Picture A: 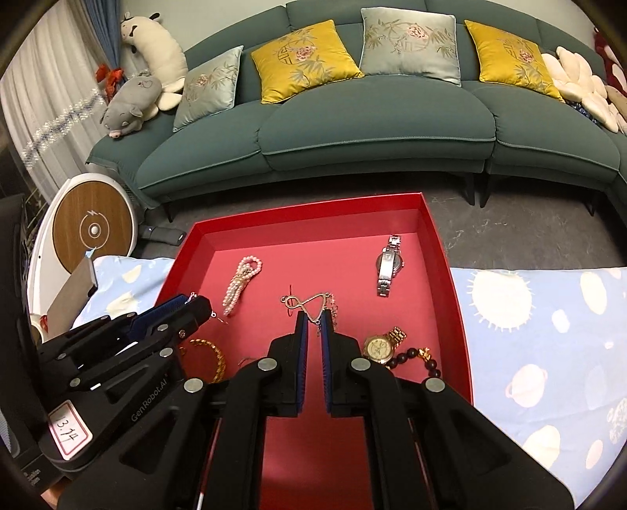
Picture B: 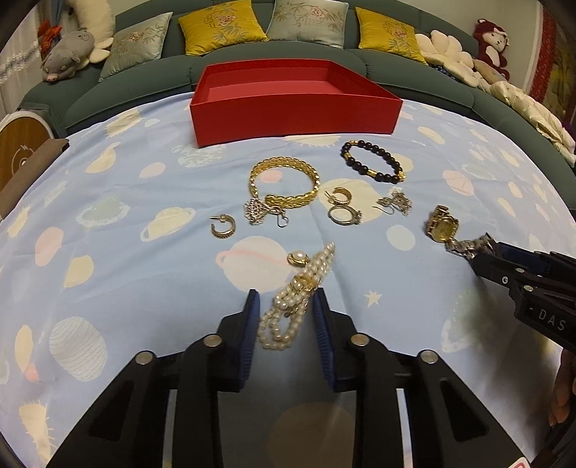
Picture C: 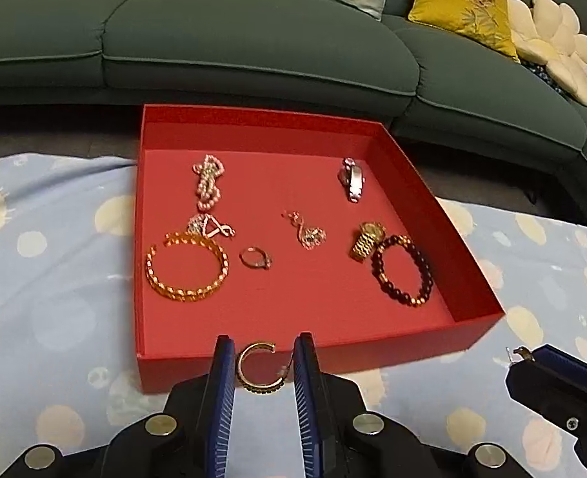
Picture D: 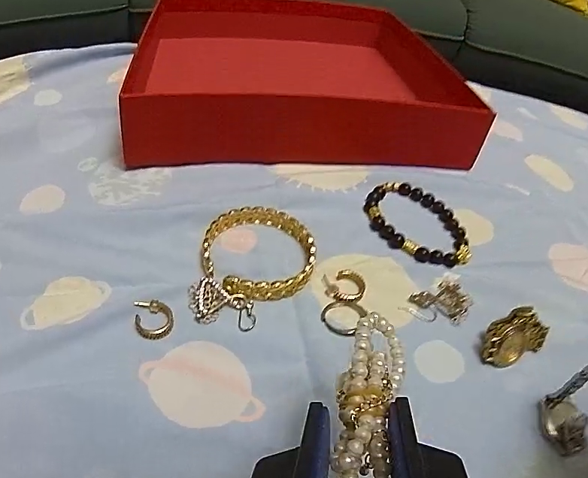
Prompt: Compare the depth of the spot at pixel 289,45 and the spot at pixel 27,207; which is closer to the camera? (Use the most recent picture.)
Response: the spot at pixel 27,207

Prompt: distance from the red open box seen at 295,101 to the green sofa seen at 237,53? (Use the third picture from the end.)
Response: 32.5 inches

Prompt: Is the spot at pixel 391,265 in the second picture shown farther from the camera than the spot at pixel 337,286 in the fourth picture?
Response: no

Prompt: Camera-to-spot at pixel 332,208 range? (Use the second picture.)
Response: 6.7 inches

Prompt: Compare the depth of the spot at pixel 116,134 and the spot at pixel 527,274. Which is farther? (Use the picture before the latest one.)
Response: the spot at pixel 116,134

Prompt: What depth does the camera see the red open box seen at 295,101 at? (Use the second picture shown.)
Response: 8.1 inches

